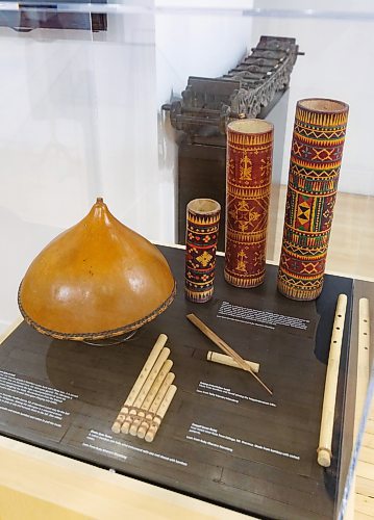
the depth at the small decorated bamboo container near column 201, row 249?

1.79 metres

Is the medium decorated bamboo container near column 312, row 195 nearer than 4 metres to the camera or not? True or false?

true

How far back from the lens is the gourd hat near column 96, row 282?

1.58 metres

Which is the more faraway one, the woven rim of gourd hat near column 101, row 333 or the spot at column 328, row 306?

the spot at column 328, row 306

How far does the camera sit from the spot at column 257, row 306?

1.86 metres

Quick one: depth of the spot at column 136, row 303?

1.61 metres

